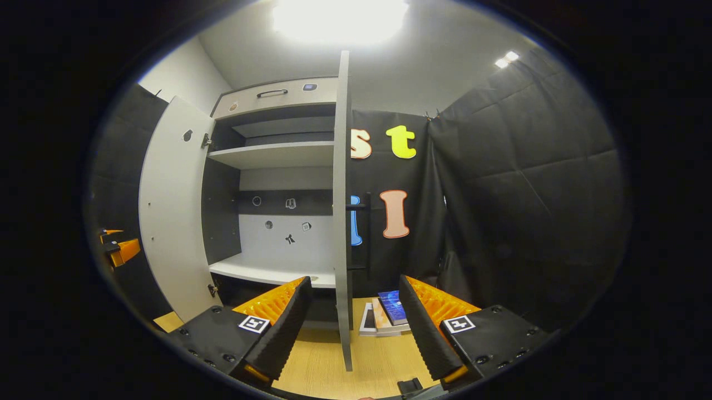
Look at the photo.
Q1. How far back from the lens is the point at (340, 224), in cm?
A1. 17.9 cm

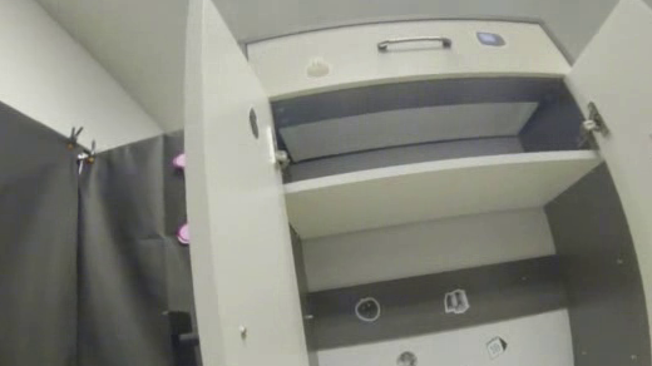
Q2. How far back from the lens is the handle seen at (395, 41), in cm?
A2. 69.9 cm

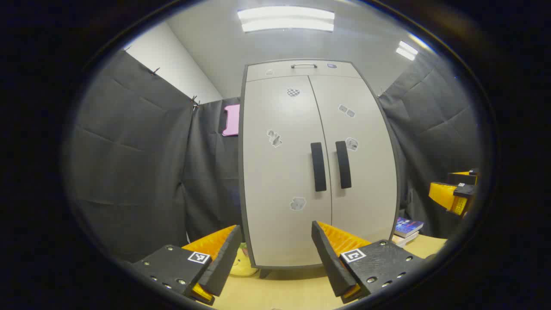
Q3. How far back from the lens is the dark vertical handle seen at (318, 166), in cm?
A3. 37.8 cm

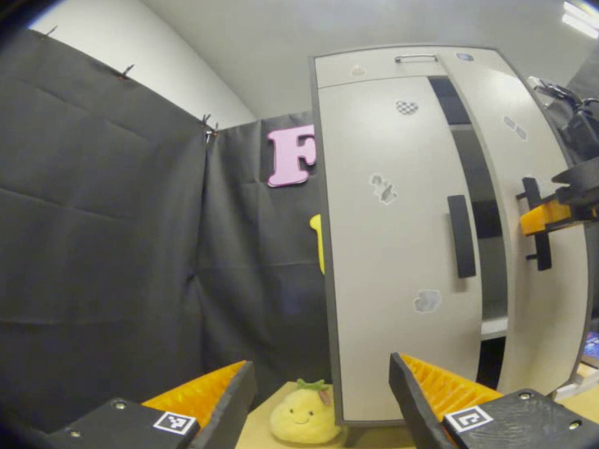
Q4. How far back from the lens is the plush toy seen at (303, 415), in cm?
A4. 49.5 cm

